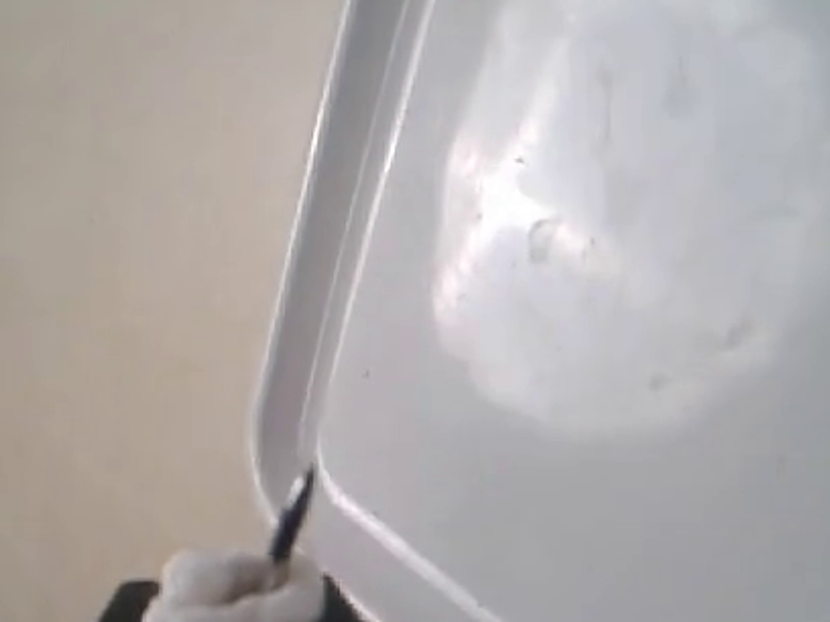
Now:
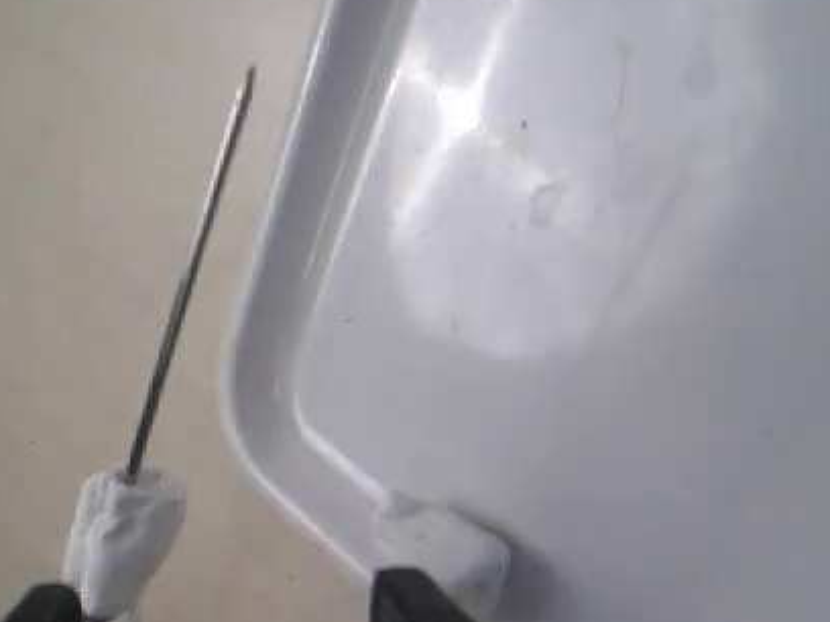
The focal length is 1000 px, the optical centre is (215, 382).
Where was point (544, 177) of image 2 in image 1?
[539, 212]
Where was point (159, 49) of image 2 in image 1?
[187, 133]
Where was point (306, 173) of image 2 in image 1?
[318, 232]
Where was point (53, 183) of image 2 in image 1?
[98, 269]
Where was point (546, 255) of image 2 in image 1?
[547, 289]
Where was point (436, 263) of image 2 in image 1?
[444, 308]
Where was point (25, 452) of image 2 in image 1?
[75, 534]
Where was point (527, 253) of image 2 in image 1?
[530, 289]
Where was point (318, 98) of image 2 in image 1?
[326, 159]
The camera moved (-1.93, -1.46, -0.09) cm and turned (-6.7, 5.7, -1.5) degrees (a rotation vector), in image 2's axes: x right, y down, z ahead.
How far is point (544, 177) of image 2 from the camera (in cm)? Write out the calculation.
In image 1: (539, 212)
Lens distortion: small
Corrected for the turn = (539, 212) rotated by (6.7, -5.7, 1.5) degrees = (445, 102)
Shift in x = 445 - 544 = -99 px
Pixels from centre = 445 - 215 = 230 px
Depth = (focal length × move right - pixels from centre × move ahead) / shift = (1000 × (-1.93) - 230 × (-0.09)) / (-99) = (-1930 - (-20.7)) / (-99) = -1909.3 / (-99) = 19.3 cm
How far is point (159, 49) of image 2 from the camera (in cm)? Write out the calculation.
In image 1: (187, 133)
Lens distortion: small
Corrected for the turn = (187, 133) rotated by (6.7, -5.7, 1.5) degrees = (92, 0)
Shift in x = 92 - 159 = -67 px
Pixels from centre = 92 - 215 = -123 px
Depth = (focal length × move right - pixels from centre × move ahead) / shift = (1000 × (-1.93) - (-123) × (-0.09)) / (-67) = (-1930 - 11.07) / (-67) = -1941.07 / (-67) = 29.0 cm
